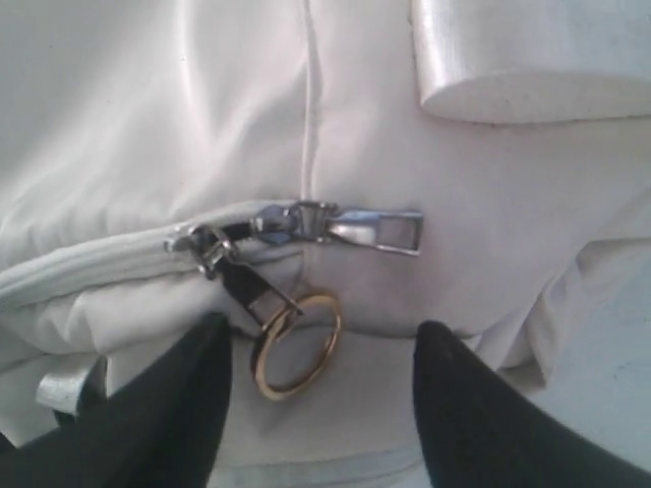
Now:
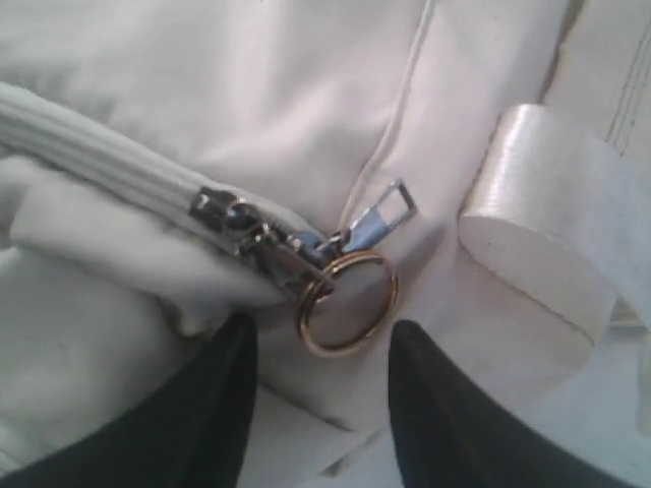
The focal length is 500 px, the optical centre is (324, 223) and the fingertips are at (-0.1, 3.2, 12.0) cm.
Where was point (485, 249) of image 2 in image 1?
[505, 107]
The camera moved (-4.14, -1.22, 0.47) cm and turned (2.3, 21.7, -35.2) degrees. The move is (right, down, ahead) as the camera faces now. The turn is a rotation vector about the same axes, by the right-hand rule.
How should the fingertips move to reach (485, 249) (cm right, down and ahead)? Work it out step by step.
Same point in image 1: (505, 107)
Lens distortion: small
Corrected for the turn = (505, 107) rotated by (-2.3, -21.7, 35.2) degrees = (343, 196)
Shift in x = 343 − 485 = -142 px
Pixels from centre = 343 − 324 = 19 px
Depth = (focal length × move right − pixels from centre × move ahead) / shift = (500 × (-4.14) − 19 × 0.47) / (-142) = (-2070 − 8.93) / (-142) = -2078.93 / (-142) = 14.6 cm
Right of the camera = (x − centre x) × depth / focal length = (485 − 324) × 14.6 / 500 = 4.7 cm
Down from the camera = (y − centre y) × depth / focal length = (249 − 223) × 14.6 / 500 = 0.8 cm
Offset = (right, down, depth) − fingertips = (4.7, 0.8, 14.6) − (-0.1, 3.2, 12.0) = (4.8, -2.4, 2.6) cm
If I closed now, would that point be between the fingertips? no
